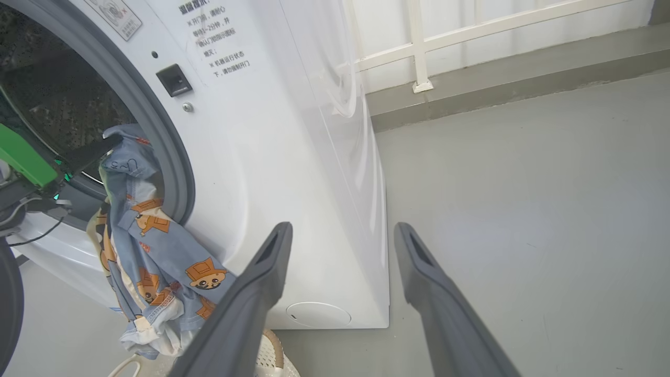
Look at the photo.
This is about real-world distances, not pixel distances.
How much distance lies between the spot at pixel x=324, y=342 and the spot at pixel x=528, y=362, point to point?
30.2 cm
How much distance lies between the spot at pixel x=306, y=288 and the spot at pixel x=536, y=239, point to point?
42.3 cm
How much distance lies between the spot at pixel x=158, y=122 and the spot at pixel x=588, y=176, point to point?
74.6 cm
